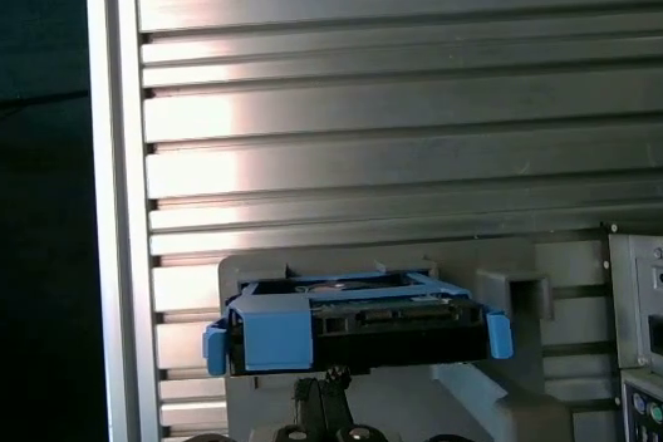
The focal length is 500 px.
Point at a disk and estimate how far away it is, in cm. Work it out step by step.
Location: (389, 330)
Edge pixels: (209, 324), (509, 318)
Size in pixels = sqrt((509 - 209)^2 + (324 - 318)^2) = 300 px
True size: about 11.4 cm
Depth = focal length * true size / size in pixels = 500 * 11.4 / 300 = 19.0 cm
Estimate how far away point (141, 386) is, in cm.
34.3
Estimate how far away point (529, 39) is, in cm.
34.9
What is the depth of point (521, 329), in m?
0.338
